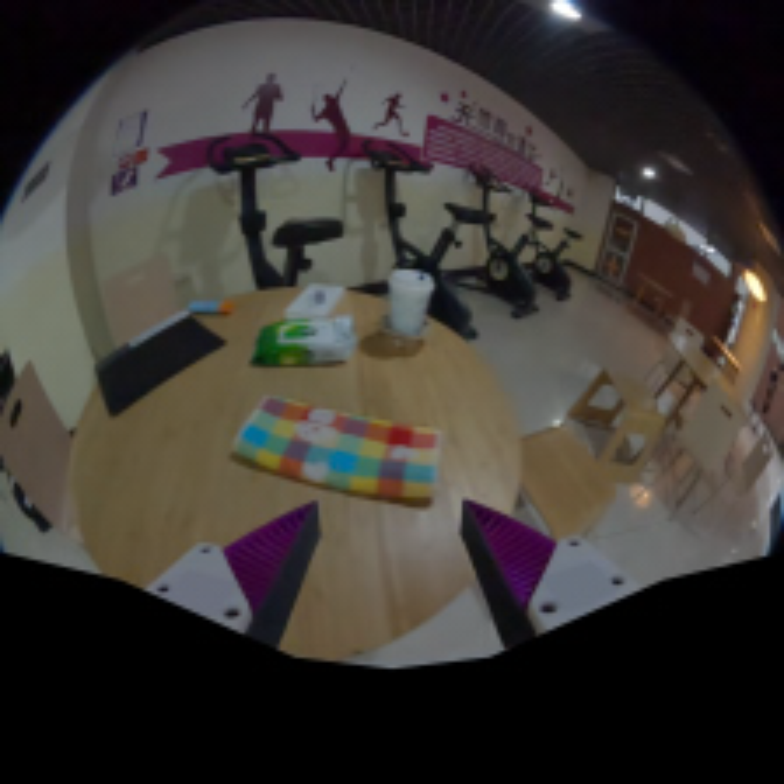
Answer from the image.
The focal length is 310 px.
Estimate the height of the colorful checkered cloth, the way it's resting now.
2.7 cm
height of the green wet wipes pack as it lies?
4.4 cm
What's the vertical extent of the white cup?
15.5 cm
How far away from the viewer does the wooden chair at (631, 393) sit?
129.6 cm
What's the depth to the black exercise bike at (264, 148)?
119.2 cm
